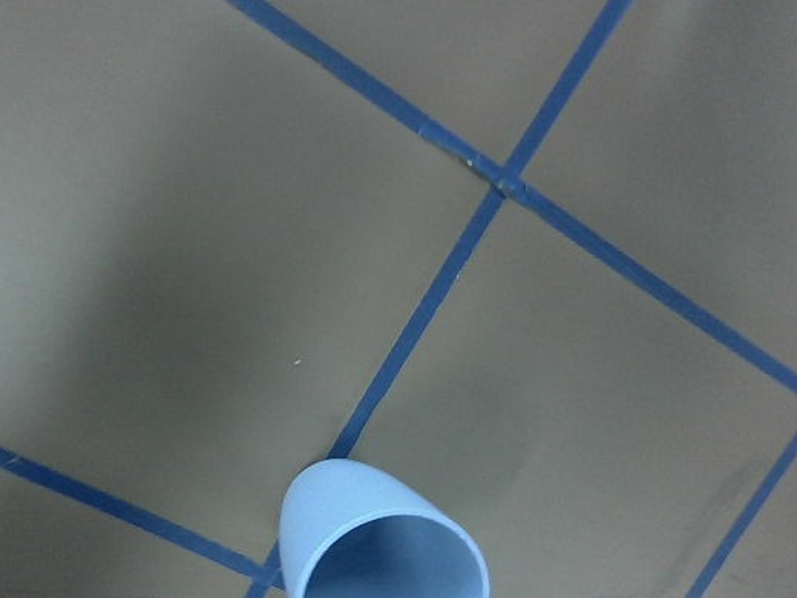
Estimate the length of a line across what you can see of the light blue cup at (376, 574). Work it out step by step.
True size ≈ 7.8 cm
Opposite edges: (287, 590), (482, 557)
Size in the image = √((482 - 287)² + (590 - 557)²) = 198 px
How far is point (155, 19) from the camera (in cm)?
31.3
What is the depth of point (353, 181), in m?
0.344
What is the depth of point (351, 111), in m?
0.337
